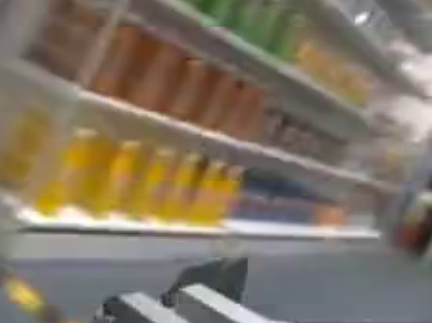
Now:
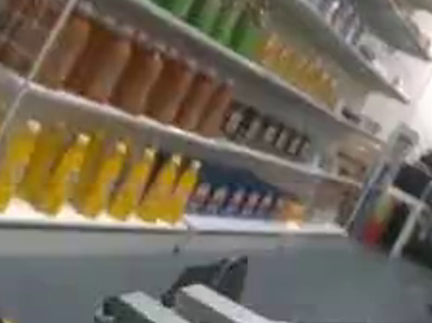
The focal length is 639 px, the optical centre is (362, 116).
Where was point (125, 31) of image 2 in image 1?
[167, 39]
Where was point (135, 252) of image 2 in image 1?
[181, 257]
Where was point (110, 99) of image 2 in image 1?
[155, 105]
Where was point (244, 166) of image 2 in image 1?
[283, 171]
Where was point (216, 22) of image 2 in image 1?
[253, 27]
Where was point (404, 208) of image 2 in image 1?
out of view
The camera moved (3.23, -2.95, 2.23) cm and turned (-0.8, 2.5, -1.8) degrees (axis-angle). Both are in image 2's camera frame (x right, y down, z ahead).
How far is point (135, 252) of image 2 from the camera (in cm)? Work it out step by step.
Same point in image 1: (181, 257)
Lens distortion: small
Without the rotation = (181, 257) rotated by (0.8, -2.5, 1.8) degrees = (147, 243)
Parallax in x = 147 - 135 = 12 px
Pixels from centre = 147 - 362 = -215 px
Depth = (focal length · move right - pixels from centre · move ahead) / parallax = (639 · 3.23 - (-215) · 2.23) / 12 = (2063.97 - (-479.45)) / 12 = 2543.42 / 12 = 212.0 cm
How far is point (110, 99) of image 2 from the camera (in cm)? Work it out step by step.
Same point in image 1: (155, 105)
Lens distortion: small
Without the rotation = (155, 105) rotated by (0.8, -2.5, 1.8) degrees = (124, 89)
Parallax in x = 124 - 110 = 14 px
Pixels from centre = 124 - 362 = -238 px
Depth = (focal length · move right - pixels from centre · move ahead) / parallax = (639 · 3.23 - (-238) · 2.23) / 14 = (2063.97 - (-530.74)) / 14 = 2594.71 / 14 = 185.3 cm
